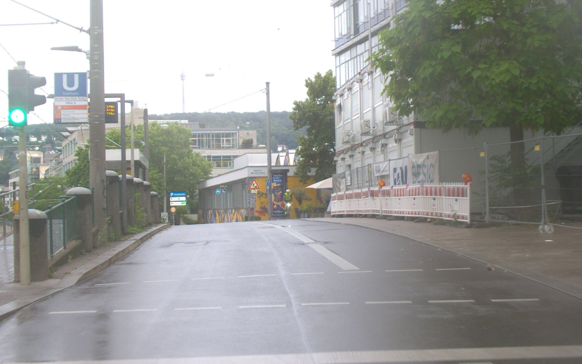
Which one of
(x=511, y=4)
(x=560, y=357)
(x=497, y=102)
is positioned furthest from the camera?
(x=511, y=4)

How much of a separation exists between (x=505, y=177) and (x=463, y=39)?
12.2ft

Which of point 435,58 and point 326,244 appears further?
point 435,58

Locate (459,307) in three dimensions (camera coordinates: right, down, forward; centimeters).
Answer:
(180, 133, 1137)

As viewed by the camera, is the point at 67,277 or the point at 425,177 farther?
the point at 425,177

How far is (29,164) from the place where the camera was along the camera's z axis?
15.4m

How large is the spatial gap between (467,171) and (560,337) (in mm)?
23467

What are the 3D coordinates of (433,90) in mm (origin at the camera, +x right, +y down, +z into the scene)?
(3980, -2546, 29720)

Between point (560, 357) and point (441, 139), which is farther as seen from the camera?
point (441, 139)

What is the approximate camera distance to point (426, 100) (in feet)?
97.3

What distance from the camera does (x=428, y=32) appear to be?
26489 mm

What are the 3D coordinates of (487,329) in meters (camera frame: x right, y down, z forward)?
(1.84, 1.37, 9.98)

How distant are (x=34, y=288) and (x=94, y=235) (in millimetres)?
5474

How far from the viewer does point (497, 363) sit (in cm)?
828

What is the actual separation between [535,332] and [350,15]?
66.0 m

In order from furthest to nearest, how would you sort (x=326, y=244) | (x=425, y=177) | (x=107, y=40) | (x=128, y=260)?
(x=425, y=177) → (x=107, y=40) → (x=326, y=244) → (x=128, y=260)

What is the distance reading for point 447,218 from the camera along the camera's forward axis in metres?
29.1

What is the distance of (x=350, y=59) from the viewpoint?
75091 mm

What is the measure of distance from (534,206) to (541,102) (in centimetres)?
275

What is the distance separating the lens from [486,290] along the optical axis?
42.6ft

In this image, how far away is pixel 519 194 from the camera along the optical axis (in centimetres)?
2758

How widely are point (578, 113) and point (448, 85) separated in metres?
3.44

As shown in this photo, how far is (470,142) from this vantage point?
3272cm
